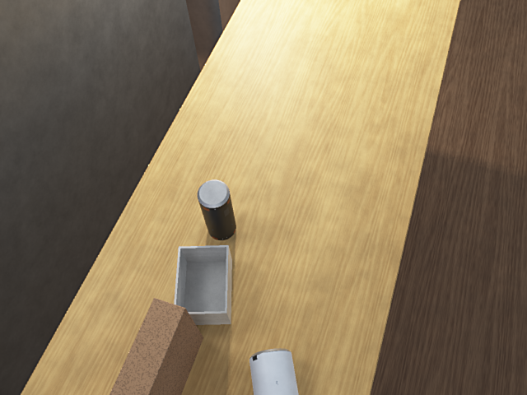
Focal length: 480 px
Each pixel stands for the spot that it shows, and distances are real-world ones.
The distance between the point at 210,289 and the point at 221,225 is 11.4cm.
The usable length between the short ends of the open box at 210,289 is 10.9cm.
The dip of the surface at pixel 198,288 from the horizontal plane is 0°.
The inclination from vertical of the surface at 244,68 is 90°.
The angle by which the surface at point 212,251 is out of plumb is 1°.
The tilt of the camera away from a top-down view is 30°.
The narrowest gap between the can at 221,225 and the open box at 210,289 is 3.7cm.
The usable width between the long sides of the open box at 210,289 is 7.8cm.
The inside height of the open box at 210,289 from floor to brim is 6.2cm.
